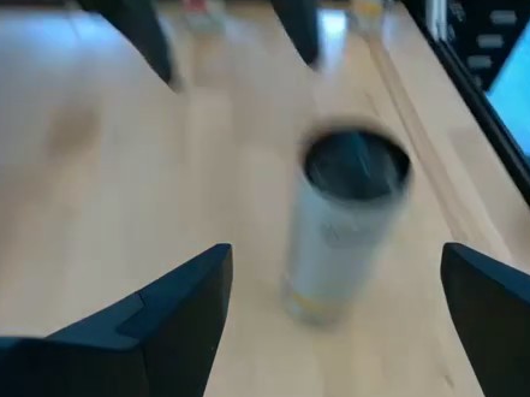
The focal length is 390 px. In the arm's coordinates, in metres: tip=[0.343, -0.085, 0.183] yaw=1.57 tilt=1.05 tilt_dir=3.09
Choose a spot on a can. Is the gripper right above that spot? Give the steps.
Can: at (356, 163)
Going straight down, the gripper lands: below the picture
Error right in the picture: about 0.024 m
Error up in the picture: about 0.087 m
Picture right, in the arm's axes = (cos(yaw), sin(yaw)) = (cos(1.57), sin(1.57)) = (0.001, 1.000)
Picture up, in the arm's axes = (-sin(yaw), cos(yaw)) = (-1.000, 0.001)
Move = error right * picture right + error up * picture up = 0.024 * (0.001, 1.000) + 0.087 * (-1.000, 0.001) = (-0.087, 0.024) m
New position = tip + move = (0.343, -0.085) + (-0.087, 0.024) = (0.256, -0.061) m
Length of the move = sqrt((-0.087)^2 + 0.024^2) = 0.090 m
Lined up (within 0.02 m)? 0.090 >= 0.02, so no
